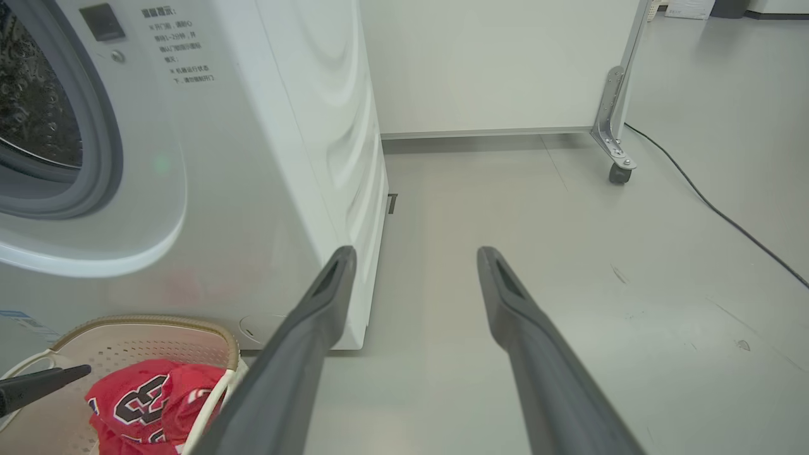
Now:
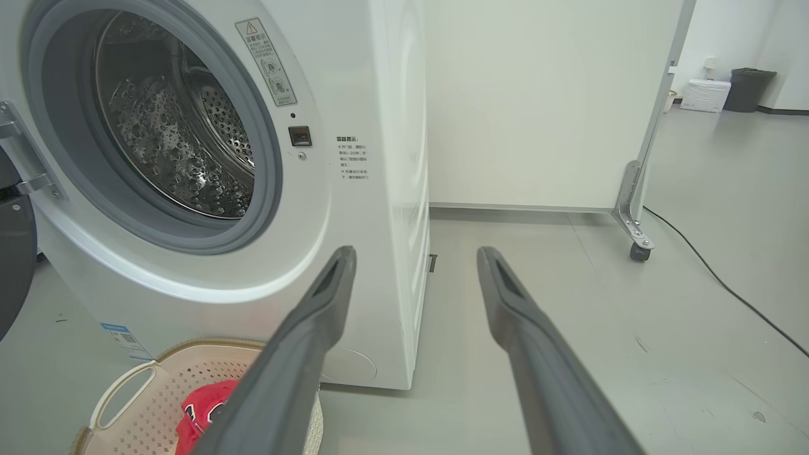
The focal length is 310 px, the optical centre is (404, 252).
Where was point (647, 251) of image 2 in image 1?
[628, 172]
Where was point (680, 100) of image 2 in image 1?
[665, 6]
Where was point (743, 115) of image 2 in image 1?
[730, 22]
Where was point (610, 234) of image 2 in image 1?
[588, 155]
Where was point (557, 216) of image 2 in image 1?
[530, 140]
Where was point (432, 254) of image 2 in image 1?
[391, 193]
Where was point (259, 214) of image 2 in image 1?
[100, 159]
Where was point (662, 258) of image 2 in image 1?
[644, 178]
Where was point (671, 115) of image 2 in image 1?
[655, 24]
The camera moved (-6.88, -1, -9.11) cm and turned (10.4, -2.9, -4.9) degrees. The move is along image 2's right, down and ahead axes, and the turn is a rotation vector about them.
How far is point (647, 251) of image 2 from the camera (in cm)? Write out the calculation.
Match in image 1: (628, 172)
Lens distortion: small
Without the rotation = (628, 172) rotated by (-10.4, 2.9, 4.9) degrees = (651, 248)
Parallax in x = 651 - 647 = 4 px, too small to triangulate
Depth ~ 79.0 cm
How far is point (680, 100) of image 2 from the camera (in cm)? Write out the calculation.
Match in image 1: (665, 6)
Lens distortion: too large to triangulate
Depth ~ 257.4 cm
